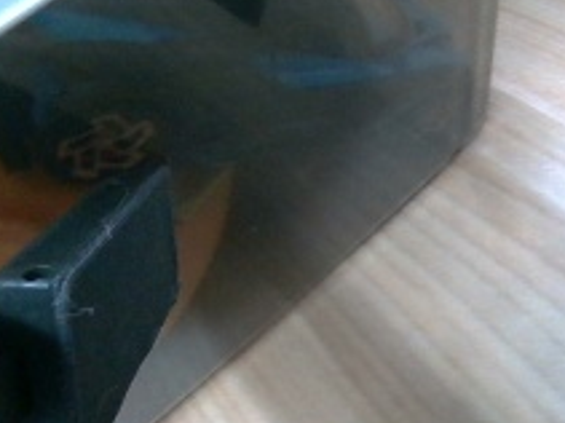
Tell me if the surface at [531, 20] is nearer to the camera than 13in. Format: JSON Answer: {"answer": true}
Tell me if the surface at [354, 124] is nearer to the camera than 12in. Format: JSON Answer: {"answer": true}
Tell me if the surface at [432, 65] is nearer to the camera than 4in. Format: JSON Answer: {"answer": false}
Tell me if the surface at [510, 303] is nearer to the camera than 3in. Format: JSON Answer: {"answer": false}
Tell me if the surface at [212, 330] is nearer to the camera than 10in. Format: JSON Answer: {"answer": true}
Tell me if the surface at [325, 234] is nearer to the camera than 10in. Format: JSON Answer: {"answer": true}
